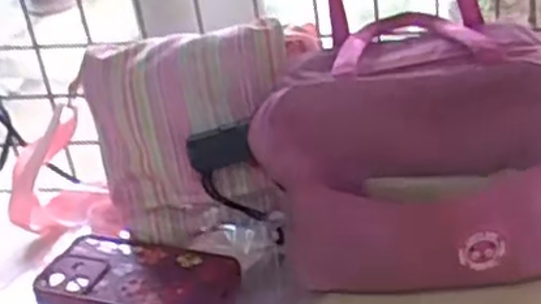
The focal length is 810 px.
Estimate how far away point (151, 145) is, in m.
0.669
